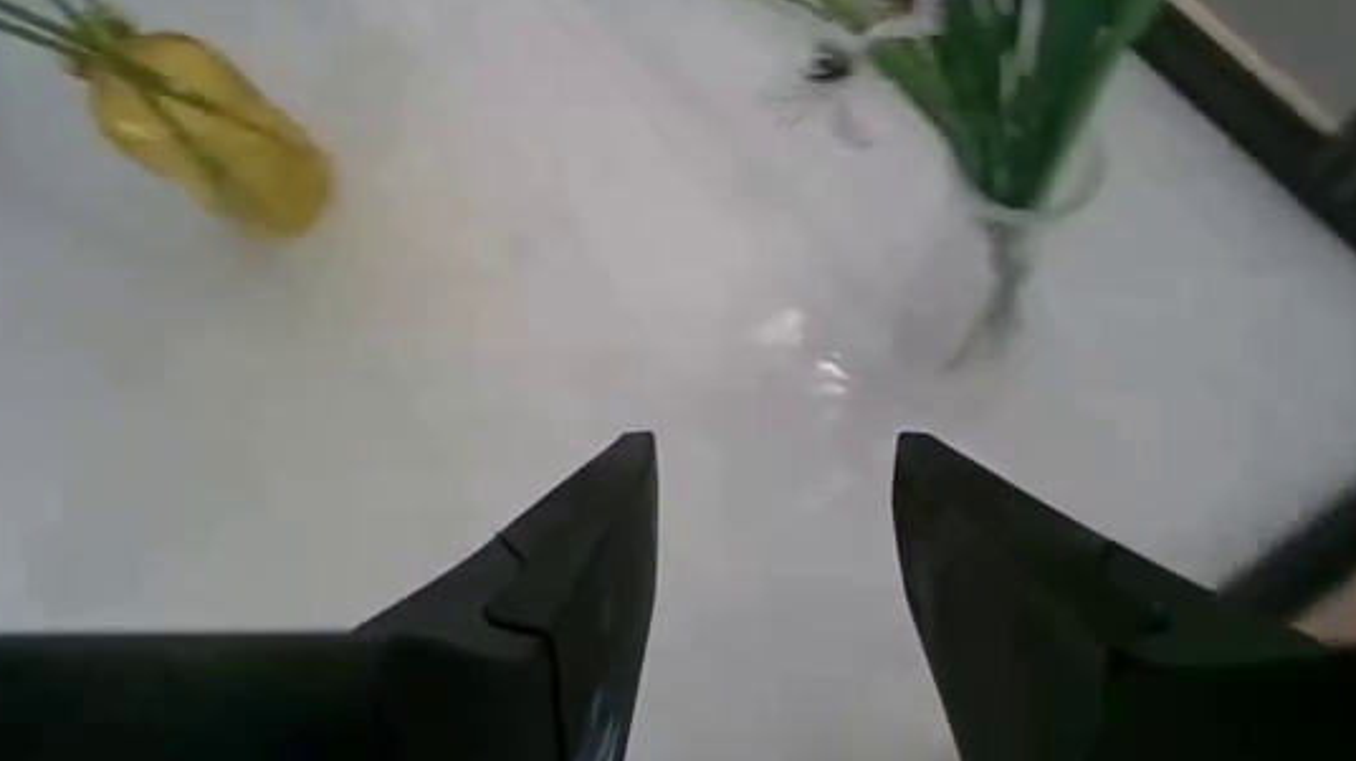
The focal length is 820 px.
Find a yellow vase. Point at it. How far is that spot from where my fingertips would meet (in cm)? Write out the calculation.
Where the fingertips would meet: at (779, 473), depth ≈ 10.9 cm
Yellow vase: at (226, 147), depth ≈ 38.5 cm
Ahead = object depth - fingertip depth = 38.5 - 10.9 = 27.6 cm
Right of the fingertips ≈ -23.6 cm
Down from the fingertips ≈ -10.7 cm
Total distance = √(ahead² + right² + down²) = √(27.6² + (-23.6)² + (-10.7)²) = 37.9 cm
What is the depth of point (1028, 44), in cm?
19.6
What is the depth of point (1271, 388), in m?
0.328
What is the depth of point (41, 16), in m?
0.516
